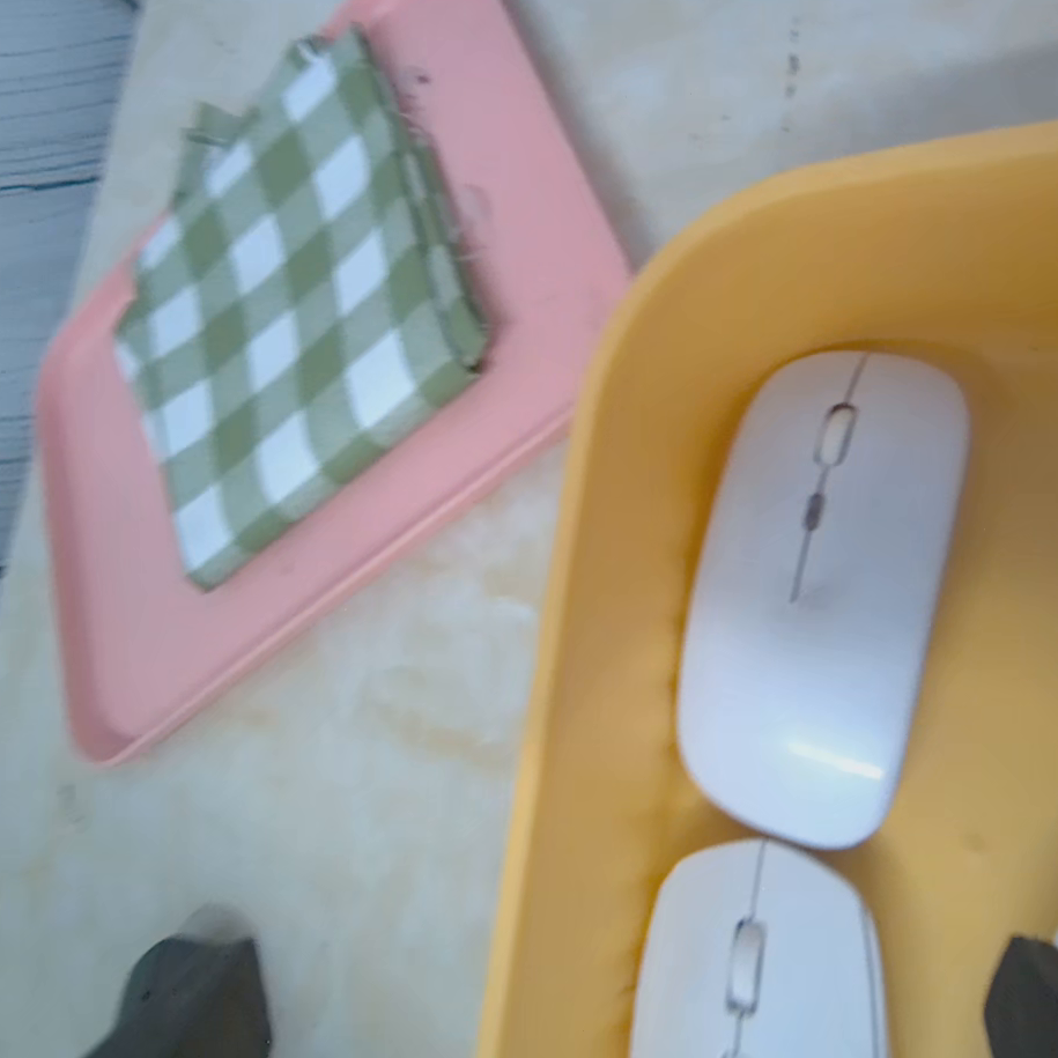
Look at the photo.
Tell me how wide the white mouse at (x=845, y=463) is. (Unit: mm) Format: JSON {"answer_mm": 54}
